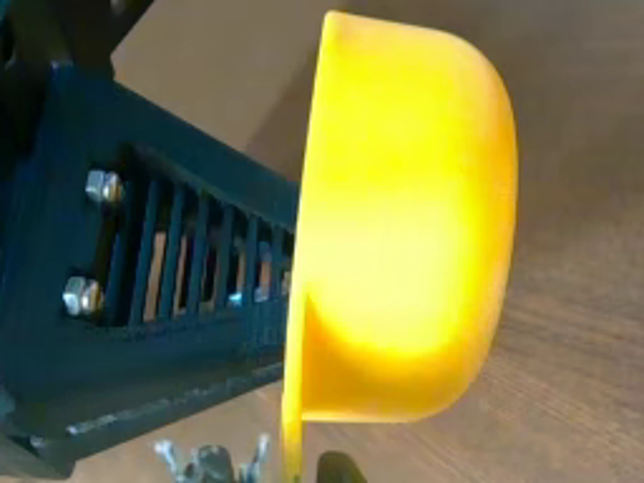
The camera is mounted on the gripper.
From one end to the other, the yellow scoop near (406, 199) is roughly 56 mm.
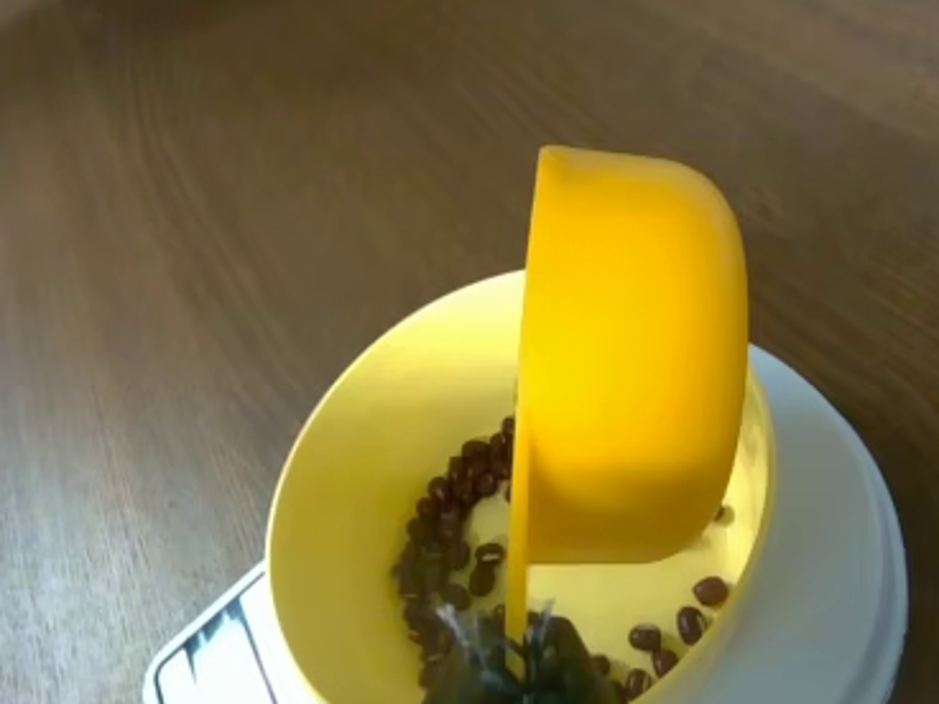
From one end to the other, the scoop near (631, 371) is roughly 56 mm.
